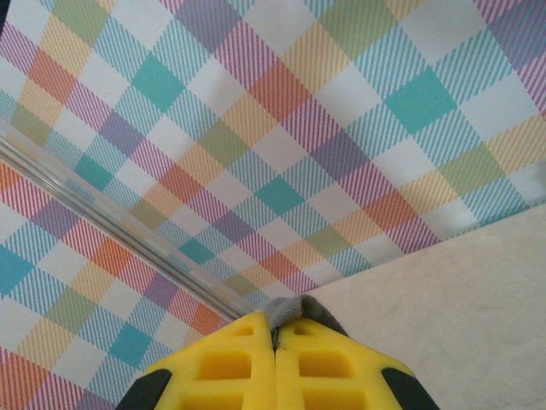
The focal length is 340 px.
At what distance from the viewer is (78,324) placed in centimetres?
80.4

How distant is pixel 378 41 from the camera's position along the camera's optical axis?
0.527m

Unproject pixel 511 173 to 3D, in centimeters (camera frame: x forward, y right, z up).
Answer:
(61.5, 44.9, 6.0)

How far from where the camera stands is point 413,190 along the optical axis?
0.685 meters

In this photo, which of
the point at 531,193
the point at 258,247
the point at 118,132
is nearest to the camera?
the point at 531,193

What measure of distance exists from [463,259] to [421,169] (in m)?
0.199

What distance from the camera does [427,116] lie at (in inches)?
23.04

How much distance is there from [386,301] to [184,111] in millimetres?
594

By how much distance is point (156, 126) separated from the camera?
729mm

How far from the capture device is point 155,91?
0.675 metres

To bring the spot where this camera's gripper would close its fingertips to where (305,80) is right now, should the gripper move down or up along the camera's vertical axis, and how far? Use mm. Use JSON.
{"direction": "up", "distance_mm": 257}

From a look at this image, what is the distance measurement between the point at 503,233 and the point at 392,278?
239 mm

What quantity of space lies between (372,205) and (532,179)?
291 millimetres

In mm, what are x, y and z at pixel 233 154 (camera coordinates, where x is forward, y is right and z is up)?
(731, -78, 113)

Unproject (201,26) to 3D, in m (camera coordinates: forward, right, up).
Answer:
(0.571, -0.115, 0.309)

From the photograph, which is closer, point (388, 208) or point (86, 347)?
point (388, 208)

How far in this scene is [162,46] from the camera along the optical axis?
0.611 meters

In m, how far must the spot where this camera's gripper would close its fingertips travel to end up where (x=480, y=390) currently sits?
0.563

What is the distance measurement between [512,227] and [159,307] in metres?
0.889

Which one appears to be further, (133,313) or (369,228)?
(133,313)

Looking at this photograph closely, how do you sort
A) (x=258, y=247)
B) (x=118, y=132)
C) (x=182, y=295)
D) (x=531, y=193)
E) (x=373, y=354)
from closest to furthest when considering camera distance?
(x=373, y=354) → (x=531, y=193) → (x=118, y=132) → (x=258, y=247) → (x=182, y=295)

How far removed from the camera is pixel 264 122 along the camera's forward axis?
66.4 cm

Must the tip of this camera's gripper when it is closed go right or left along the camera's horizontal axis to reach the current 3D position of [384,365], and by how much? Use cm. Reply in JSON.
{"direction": "right", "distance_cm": 2.0}

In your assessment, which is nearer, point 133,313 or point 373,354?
point 373,354

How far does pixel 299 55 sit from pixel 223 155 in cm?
27.0

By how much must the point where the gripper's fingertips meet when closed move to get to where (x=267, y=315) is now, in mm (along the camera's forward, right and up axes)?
(-6, -2, 7)

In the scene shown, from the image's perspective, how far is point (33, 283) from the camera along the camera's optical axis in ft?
2.564
